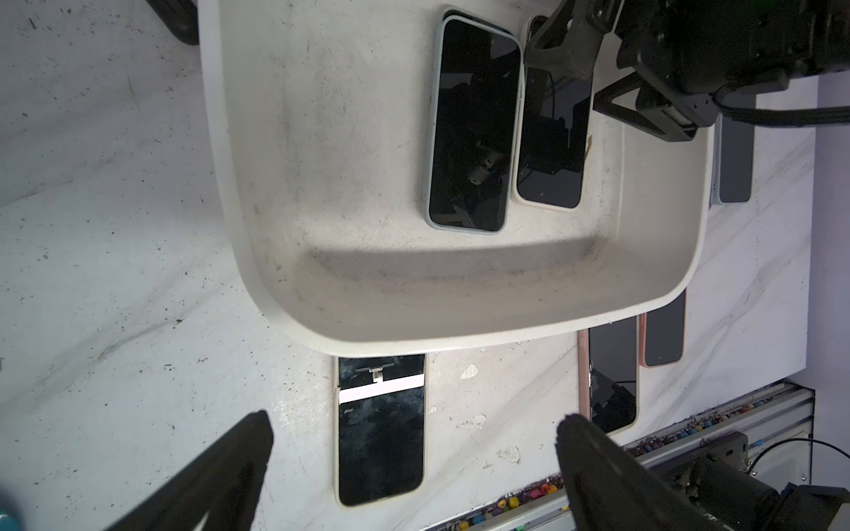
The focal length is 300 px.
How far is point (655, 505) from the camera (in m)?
0.064
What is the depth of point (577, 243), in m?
0.310
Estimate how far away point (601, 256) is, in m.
0.311
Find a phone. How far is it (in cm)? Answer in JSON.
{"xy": [379, 384], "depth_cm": 23.7}
